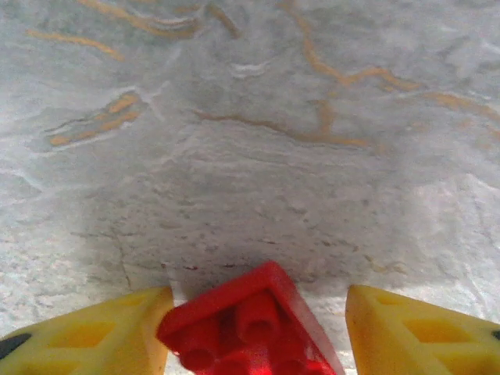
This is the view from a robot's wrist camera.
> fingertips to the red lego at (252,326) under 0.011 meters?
no
